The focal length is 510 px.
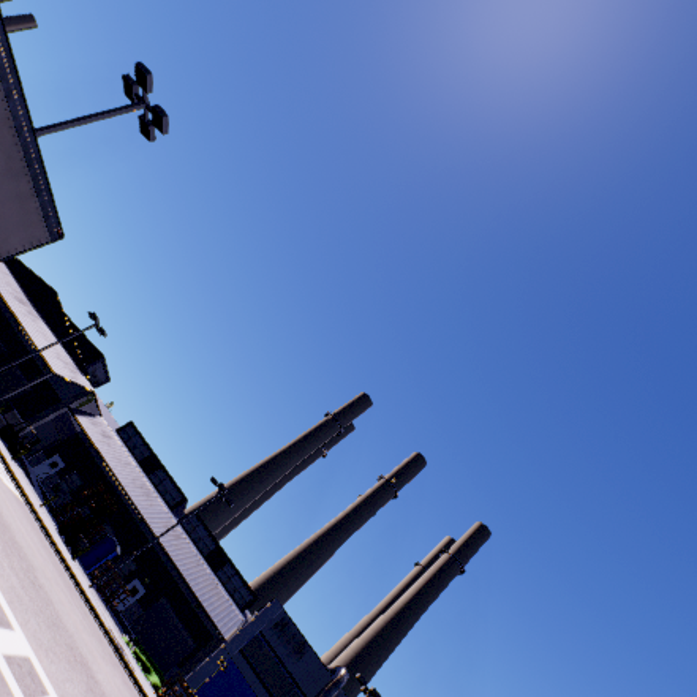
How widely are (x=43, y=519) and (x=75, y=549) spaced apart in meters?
7.76

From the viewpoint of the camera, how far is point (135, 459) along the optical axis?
51216 mm

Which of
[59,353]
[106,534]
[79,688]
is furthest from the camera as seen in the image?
[59,353]

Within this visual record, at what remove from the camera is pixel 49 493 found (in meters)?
44.4

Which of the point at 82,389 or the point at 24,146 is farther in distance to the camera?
the point at 82,389

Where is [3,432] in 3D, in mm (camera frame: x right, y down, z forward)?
(-26453, 6441, 36206)

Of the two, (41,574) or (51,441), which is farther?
(51,441)

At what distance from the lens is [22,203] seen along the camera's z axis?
696 cm

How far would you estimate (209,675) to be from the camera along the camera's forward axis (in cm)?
3477

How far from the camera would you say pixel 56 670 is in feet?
34.9

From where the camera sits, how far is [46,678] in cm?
953

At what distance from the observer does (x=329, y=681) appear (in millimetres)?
36230

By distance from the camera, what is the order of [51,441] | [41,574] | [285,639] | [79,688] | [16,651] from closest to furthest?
[16,651] → [79,688] → [41,574] → [285,639] → [51,441]

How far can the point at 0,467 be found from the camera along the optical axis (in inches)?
998

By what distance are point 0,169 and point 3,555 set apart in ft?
36.5

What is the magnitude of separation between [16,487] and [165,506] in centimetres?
2245

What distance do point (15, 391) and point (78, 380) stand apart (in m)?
6.07

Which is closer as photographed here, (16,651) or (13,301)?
(16,651)

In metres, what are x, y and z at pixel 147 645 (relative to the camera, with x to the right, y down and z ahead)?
(-17.17, 25.19, 40.83)

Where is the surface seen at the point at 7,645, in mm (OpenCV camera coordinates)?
(-6115, 5306, 8372)

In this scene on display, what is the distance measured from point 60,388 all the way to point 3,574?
37.3 metres

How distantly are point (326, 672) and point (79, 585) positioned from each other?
21.0m

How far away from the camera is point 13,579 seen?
12052 millimetres
